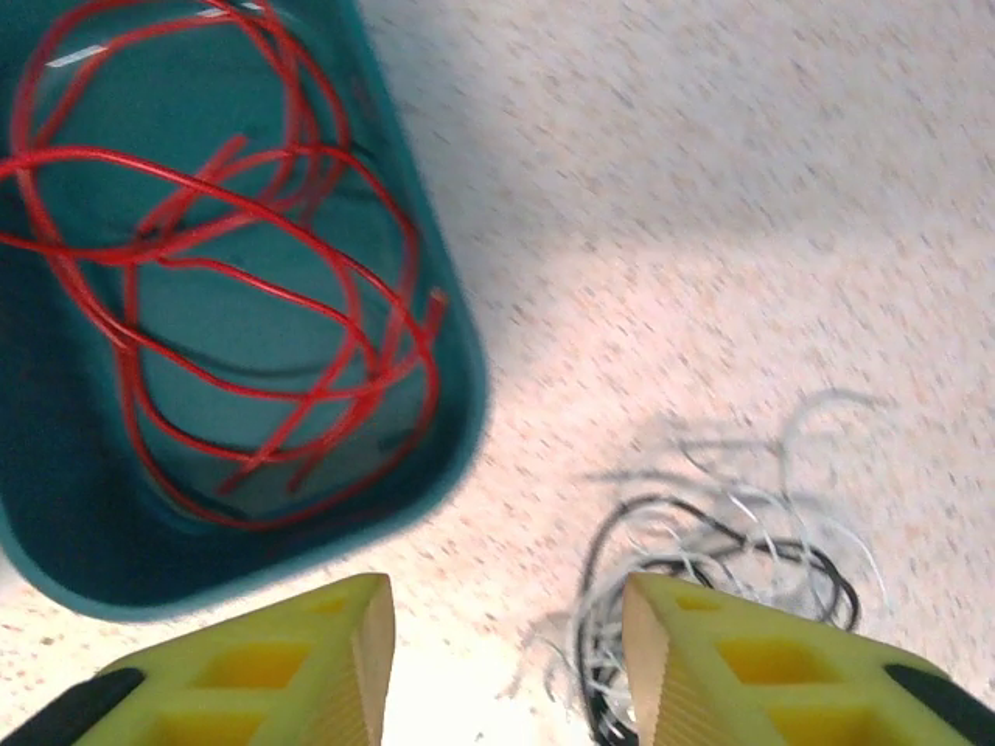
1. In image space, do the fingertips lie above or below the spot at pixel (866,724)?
above
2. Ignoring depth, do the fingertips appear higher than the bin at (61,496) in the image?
no
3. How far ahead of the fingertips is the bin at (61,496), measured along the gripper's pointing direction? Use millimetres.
103 millimetres
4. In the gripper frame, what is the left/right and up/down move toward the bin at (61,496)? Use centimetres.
15.6 centimetres to the left, 5.9 centimetres down
